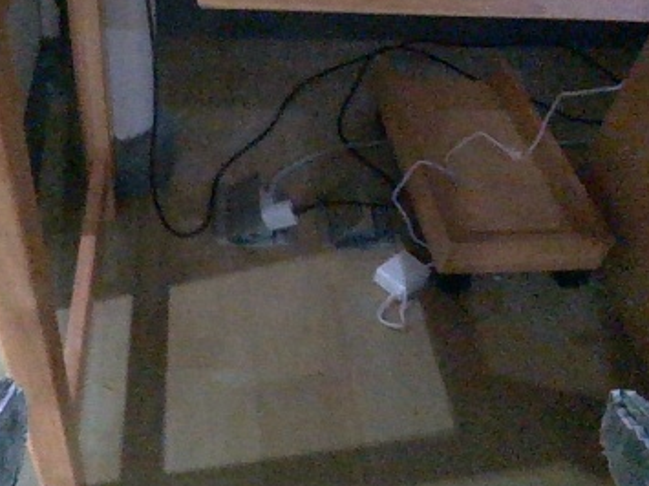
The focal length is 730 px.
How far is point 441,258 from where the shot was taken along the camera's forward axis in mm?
1032

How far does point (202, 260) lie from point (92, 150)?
0.705 feet

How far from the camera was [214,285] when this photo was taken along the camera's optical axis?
3.292ft

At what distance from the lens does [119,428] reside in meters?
0.830

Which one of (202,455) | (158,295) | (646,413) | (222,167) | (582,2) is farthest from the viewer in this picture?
(222,167)

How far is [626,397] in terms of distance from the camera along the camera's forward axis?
0.336ft

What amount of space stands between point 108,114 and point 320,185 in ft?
1.194

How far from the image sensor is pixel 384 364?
958 millimetres

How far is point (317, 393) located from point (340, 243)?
0.857 feet

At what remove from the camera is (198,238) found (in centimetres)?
105.6

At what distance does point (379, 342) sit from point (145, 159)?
0.441 metres

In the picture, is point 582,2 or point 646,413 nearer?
point 646,413

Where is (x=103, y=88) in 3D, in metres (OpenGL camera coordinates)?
(-0.281, 0.196, -0.905)

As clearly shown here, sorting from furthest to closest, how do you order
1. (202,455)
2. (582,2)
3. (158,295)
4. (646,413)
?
(158,295) → (202,455) → (582,2) → (646,413)

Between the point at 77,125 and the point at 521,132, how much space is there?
2.280 feet

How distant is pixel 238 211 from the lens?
3.612 feet

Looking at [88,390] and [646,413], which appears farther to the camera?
[88,390]

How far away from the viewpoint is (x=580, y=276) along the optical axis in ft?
3.668

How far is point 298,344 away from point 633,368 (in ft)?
1.469

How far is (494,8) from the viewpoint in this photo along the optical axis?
343mm

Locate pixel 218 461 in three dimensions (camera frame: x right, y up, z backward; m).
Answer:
(-0.122, -0.251, -0.824)

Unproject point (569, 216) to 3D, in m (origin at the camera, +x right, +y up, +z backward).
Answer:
(0.348, 0.038, -1.089)

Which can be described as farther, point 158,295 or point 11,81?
point 158,295
